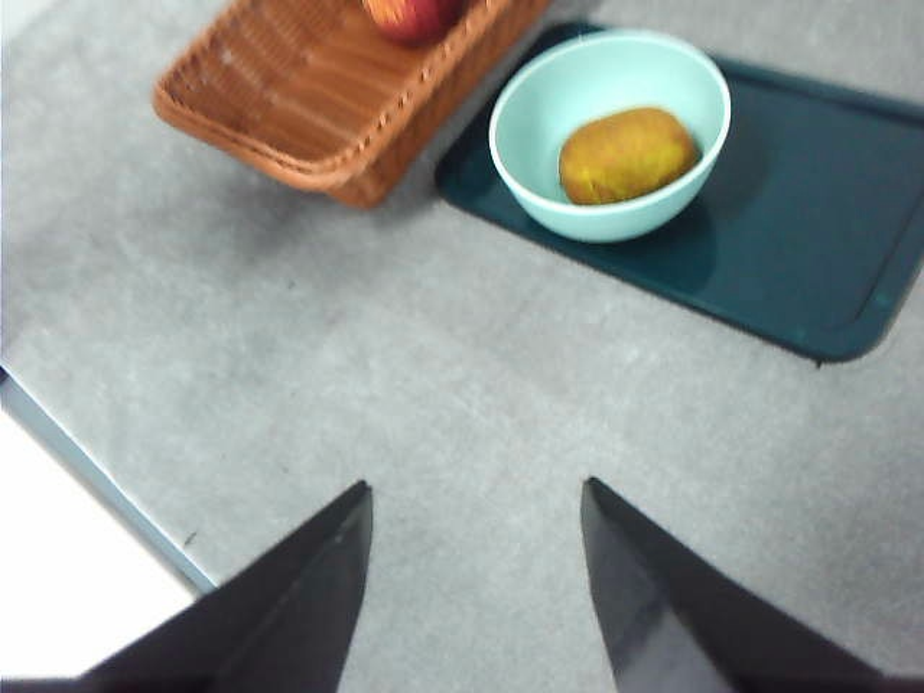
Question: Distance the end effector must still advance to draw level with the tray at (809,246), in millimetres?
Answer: 226 mm

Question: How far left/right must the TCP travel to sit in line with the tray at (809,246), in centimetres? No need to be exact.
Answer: right 17 cm

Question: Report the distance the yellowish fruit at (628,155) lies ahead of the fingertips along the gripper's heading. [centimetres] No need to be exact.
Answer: 24 cm

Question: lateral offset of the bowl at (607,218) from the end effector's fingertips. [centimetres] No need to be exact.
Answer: right 6 cm

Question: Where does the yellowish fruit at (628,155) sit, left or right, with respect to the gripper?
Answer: right

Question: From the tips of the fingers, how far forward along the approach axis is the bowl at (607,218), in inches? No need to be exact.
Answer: 8 in

